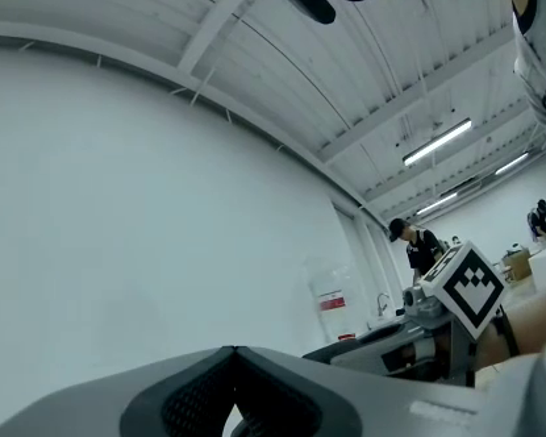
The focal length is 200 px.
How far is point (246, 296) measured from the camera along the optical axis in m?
0.845

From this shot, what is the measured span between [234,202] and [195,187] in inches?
10.07

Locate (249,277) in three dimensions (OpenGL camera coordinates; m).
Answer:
(-0.109, -0.281, -0.921)

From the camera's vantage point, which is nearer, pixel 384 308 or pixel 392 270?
pixel 384 308

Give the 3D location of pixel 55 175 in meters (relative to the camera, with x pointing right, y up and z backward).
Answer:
(-0.740, 0.197, -0.454)

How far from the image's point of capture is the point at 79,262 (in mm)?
410

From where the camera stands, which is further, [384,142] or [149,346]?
[384,142]

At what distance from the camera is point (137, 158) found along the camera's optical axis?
77.8 cm

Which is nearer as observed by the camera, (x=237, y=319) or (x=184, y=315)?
(x=184, y=315)

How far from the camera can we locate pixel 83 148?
0.587 metres

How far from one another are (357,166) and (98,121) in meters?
3.129

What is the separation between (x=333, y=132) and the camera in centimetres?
233.3

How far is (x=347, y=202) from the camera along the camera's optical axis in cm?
348.0

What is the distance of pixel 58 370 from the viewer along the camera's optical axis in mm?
220

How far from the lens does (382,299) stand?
2208mm

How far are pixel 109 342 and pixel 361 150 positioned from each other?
315.9cm

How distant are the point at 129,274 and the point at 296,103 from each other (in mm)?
1992

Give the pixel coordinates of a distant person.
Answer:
(416, 244)
